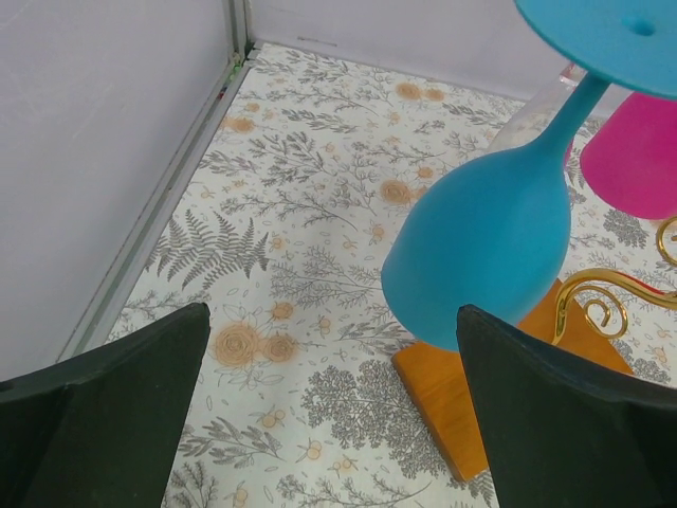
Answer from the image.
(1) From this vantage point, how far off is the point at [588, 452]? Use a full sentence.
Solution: In camera coordinates, the point at [588, 452] has a depth of 0.073 m.
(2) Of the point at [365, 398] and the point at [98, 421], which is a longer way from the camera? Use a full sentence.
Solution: Of the point at [365, 398] and the point at [98, 421], the one farther from the camera is the point at [365, 398].
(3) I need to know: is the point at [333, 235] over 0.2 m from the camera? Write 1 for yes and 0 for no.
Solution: 1
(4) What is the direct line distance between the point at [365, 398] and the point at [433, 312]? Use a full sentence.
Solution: Measured in 3D, the distance from the point at [365, 398] to the point at [433, 312] is 0.209 m.
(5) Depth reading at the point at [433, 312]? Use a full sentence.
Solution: The image puts the point at [433, 312] at a depth of 0.206 m.
